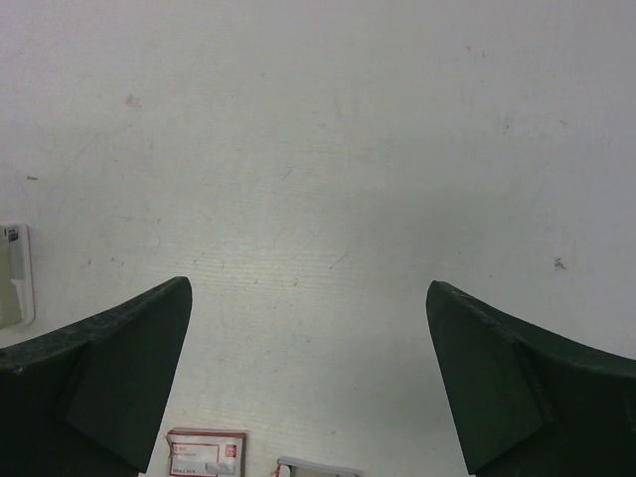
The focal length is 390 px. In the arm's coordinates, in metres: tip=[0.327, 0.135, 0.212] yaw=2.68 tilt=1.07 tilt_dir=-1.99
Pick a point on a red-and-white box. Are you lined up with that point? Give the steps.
Red-and-white box: pixel (202, 452)
Where the gripper would land if it went straight down: (328, 304)
Gap right in the picture: about -0.108 m
Gap up in the picture: about -0.125 m
Picture right, in the arm's axes = (cos(yaw), sin(yaw)) = (cos(2.68), sin(2.68)) = (-0.895, 0.445)
Picture up, in the arm's axes = (-sin(yaw), cos(yaw)) = (-0.445, -0.895)
Move = gap right * picture right + gap up * picture up = -0.108 * (-0.895, 0.445) + (-0.125) * (-0.445, -0.895) = (0.152, 0.064) m
Goal = tip + move = (0.327, 0.135) + (0.152, 0.064) = (0.479, 0.199) m
Length of the move = sqrt(0.152^2 + 0.064^2) = 0.165 m
Lined up (within 0.02 m)? 0.165 >= 0.02, so no
